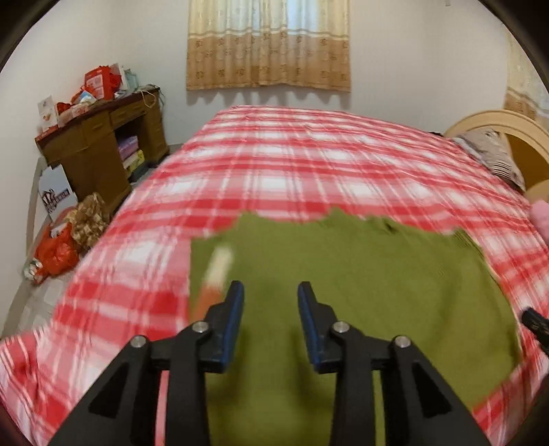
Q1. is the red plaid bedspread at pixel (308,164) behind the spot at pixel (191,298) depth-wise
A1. Yes.

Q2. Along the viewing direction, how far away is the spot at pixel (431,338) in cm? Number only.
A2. 14.4

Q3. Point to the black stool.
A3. Black stool not found.

